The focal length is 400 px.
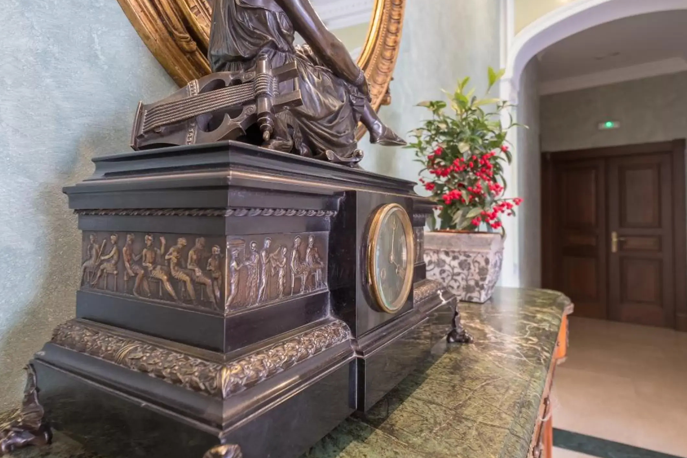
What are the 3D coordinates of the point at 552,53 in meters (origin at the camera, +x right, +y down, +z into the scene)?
(2.30, -1.96, 4.47)

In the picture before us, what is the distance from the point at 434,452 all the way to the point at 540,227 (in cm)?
532

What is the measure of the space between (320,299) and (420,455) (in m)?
0.19

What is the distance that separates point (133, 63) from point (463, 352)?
0.77 metres

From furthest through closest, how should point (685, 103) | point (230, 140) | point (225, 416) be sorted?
point (685, 103)
point (230, 140)
point (225, 416)

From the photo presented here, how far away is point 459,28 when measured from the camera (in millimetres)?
2041

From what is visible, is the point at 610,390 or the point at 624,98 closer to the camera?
the point at 610,390

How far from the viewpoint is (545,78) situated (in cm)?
524

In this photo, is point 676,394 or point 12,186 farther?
point 676,394

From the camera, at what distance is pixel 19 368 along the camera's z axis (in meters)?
0.48

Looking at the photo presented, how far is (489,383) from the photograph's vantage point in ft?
2.09

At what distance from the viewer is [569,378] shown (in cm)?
318

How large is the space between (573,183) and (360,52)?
5.12 m

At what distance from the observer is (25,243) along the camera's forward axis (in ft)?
1.57

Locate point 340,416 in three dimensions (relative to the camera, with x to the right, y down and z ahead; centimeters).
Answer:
(-1, 20, 44)

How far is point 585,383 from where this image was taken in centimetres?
308

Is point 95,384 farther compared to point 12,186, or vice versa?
point 12,186

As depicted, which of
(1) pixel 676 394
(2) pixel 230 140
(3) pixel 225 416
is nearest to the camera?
(3) pixel 225 416

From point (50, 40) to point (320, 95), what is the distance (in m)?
0.37

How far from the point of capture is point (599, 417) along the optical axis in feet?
8.43

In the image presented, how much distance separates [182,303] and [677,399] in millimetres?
3584

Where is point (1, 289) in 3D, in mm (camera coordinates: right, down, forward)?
(-417, 73, 461)

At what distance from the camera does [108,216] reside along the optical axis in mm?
439
